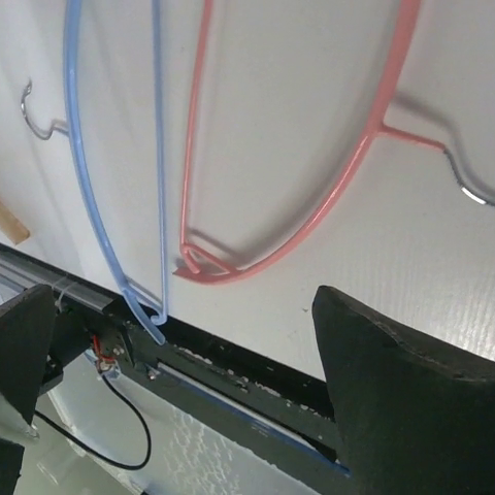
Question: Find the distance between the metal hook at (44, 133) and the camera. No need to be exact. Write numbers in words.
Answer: Forty-five centimetres

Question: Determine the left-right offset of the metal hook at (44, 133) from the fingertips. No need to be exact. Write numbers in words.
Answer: Fifteen centimetres to the left

